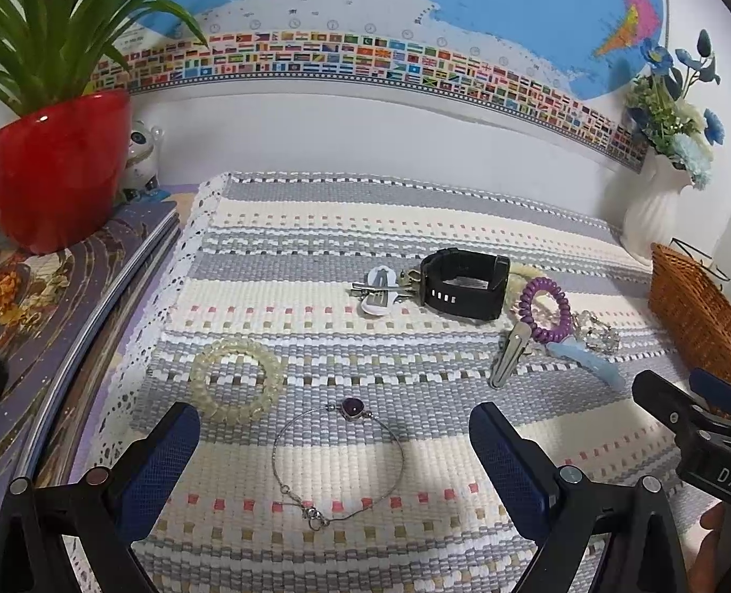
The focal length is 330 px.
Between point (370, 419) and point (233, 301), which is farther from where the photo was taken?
point (233, 301)

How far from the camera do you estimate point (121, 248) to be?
186mm

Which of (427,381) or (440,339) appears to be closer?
(427,381)

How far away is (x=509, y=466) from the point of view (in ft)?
0.251

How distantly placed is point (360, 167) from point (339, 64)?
131 mm

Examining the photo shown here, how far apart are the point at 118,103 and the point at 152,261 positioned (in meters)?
0.131

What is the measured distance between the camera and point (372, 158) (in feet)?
1.223

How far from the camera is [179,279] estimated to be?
21.7 cm

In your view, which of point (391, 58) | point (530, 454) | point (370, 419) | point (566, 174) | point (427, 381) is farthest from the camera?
point (566, 174)

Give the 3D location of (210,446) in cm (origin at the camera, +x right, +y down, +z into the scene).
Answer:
(-7.2, 7.1, 13.1)

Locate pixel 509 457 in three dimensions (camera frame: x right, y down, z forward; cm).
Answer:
(4.1, 4.4, 7.7)

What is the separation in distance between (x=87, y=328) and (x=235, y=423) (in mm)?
102

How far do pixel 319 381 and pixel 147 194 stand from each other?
0.328m

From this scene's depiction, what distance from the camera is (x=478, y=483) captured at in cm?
13.5

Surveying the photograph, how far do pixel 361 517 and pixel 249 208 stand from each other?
0.277 m

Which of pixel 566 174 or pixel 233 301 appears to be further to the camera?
pixel 566 174

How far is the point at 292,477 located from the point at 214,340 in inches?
3.74

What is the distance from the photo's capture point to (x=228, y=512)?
109 mm

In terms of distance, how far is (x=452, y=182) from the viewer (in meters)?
0.401

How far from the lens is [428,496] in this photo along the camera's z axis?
12.9 centimetres

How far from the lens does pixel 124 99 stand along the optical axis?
16.7 centimetres

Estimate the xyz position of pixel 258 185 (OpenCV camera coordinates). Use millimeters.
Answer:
(-113, -121, 326)

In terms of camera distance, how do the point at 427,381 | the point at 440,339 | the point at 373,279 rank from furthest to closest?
1. the point at 373,279
2. the point at 440,339
3. the point at 427,381
